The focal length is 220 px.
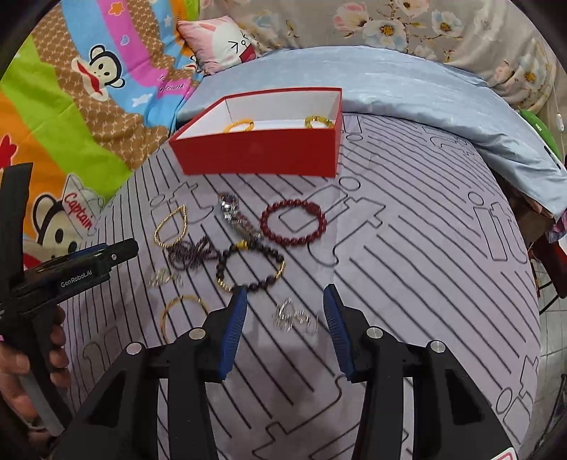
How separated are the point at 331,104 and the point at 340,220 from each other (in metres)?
0.25

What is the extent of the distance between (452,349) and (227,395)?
182mm

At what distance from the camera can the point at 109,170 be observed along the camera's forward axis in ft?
1.10

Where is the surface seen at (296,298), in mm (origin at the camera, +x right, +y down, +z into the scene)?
(10, 49, 176)

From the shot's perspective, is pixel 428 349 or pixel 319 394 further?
pixel 319 394

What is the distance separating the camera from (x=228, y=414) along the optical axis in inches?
4.79

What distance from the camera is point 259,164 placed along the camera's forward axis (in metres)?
0.26

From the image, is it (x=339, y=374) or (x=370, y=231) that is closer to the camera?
(x=339, y=374)

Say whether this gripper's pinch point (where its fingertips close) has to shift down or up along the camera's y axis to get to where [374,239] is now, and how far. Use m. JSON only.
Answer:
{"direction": "up", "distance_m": 0.035}

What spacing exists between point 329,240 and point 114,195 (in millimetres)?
403

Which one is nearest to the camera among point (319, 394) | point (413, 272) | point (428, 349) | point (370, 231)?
point (428, 349)

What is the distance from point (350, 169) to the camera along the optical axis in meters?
0.26

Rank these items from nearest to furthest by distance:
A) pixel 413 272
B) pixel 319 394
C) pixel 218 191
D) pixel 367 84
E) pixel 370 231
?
pixel 319 394
pixel 413 272
pixel 370 231
pixel 218 191
pixel 367 84

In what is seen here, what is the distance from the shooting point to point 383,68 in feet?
1.77

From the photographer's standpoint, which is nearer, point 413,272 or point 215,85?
point 413,272

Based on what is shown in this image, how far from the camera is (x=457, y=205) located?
0.20 meters

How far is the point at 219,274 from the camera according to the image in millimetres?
197

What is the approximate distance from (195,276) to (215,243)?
41 millimetres

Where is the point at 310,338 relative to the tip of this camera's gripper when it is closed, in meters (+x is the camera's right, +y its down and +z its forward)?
(0.019, 0.040, 0.024)

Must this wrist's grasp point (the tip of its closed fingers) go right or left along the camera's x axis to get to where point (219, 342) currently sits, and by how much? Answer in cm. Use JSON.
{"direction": "left", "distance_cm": 2.6}

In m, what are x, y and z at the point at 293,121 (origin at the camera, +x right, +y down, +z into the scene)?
(0.016, -0.213, 0.363)

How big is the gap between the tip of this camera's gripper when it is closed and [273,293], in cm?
5.4

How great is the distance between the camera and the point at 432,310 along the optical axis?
14.5 cm

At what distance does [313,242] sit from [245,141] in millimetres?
142

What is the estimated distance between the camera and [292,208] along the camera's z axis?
0.23 meters

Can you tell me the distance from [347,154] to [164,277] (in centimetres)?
27.6

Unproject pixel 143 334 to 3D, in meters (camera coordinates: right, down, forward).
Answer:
(-0.139, 0.095, 0.168)
